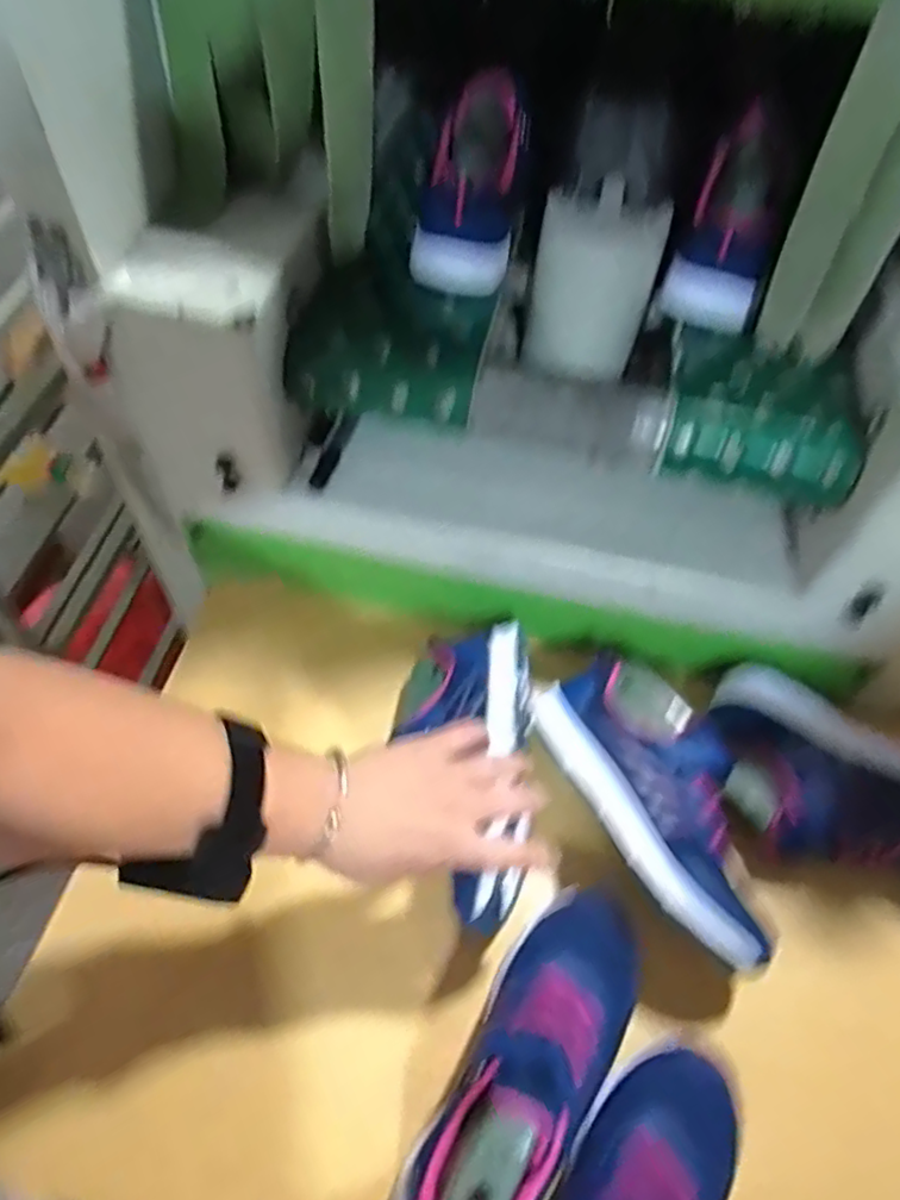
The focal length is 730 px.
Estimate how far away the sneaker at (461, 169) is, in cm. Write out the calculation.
Edges: (500, 68), (451, 295)
True size across the view ~ 17.6 cm
Size in the image = sqrt((500 - 451)**2 + (295 - 68)**2) = 232 px
Distance = focal length * true size / size in the image = 730 * 17.6 / 232 = 55.4 cm
